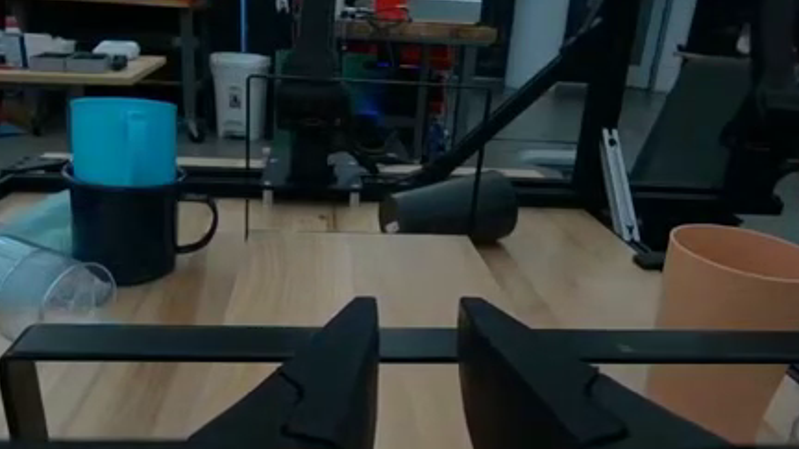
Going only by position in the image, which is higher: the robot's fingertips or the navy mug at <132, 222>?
the navy mug at <132, 222>
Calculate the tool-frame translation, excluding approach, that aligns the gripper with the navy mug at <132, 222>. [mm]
211 millimeters to the left; 109 millimeters down
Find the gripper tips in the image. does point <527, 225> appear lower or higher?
higher
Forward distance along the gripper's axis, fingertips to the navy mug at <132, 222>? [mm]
369 millimeters
